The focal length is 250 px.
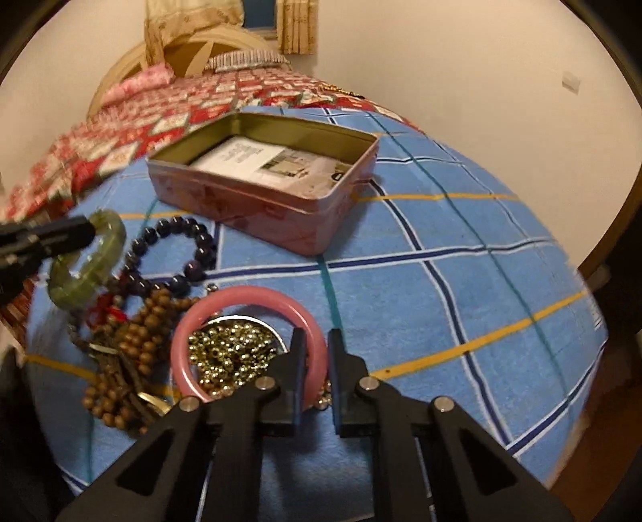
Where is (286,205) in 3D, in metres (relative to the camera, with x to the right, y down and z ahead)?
(-0.016, -0.042, 0.147)

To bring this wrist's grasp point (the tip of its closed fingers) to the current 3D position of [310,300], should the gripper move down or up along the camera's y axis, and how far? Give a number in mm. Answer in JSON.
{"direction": "up", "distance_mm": 21}

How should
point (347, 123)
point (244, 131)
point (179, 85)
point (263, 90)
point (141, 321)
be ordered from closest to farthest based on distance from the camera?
point (141, 321) < point (244, 131) < point (347, 123) < point (263, 90) < point (179, 85)

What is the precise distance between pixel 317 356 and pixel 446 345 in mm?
81

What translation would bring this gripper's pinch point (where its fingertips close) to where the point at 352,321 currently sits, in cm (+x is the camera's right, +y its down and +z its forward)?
(2.2, -0.9, 1.1)

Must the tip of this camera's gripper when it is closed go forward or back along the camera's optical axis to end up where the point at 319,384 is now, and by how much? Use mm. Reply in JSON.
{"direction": "back", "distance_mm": 25}

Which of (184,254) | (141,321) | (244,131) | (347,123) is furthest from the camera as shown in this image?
(347,123)

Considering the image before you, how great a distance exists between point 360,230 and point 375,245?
0.019 m

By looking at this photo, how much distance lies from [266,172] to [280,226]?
0.113 m

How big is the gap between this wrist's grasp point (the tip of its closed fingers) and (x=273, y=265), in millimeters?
62

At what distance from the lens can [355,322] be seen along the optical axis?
0.140m

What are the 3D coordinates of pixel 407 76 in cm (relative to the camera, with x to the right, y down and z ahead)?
(64.4, -134.4, 117.3)

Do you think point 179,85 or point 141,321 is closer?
point 141,321

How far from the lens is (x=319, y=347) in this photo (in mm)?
114

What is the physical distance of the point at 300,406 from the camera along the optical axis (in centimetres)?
7.3

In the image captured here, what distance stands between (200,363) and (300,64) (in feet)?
8.149

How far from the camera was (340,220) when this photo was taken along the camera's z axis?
18.3 cm

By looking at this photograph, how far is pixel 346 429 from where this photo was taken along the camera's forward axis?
6.3 cm

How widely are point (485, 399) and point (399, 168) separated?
0.827 ft

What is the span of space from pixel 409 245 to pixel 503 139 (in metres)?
1.205

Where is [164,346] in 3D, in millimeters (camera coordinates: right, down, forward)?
(-82, 40, 113)

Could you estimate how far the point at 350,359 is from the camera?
0.092 meters

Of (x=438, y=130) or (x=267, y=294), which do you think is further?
(x=438, y=130)

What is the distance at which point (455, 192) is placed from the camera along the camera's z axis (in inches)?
9.10

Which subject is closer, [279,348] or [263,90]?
[279,348]

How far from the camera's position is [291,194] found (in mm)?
140

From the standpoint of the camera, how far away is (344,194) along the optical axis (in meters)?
0.167
